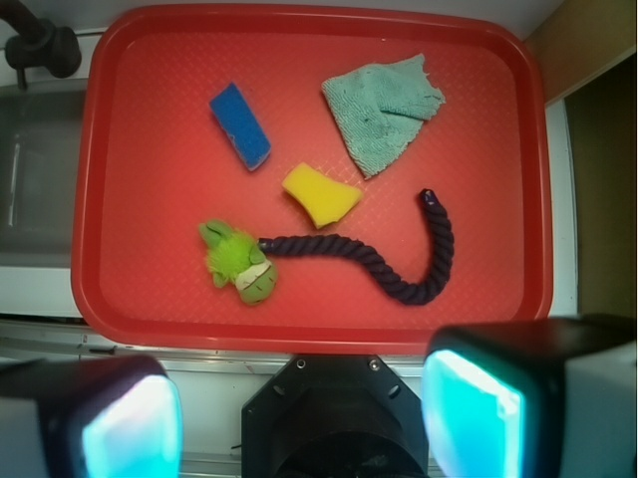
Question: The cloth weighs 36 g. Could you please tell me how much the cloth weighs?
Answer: 36 g

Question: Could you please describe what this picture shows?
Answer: A robot gripper's camera looks down at a red tray holding a blue block, a yellow sponge-like piece, a teal cloth, a dark twisted rope and a green plush toy, with a sink area to the left.

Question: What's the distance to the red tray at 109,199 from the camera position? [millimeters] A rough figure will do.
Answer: About 270 mm

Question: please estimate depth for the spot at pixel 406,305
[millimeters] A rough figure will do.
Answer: About 263 mm

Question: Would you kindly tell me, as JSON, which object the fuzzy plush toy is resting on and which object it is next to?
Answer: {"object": "plush toy", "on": "tray", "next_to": "rope"}

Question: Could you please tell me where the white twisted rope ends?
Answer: The rope is dark, not white; one end is by the plush toy.

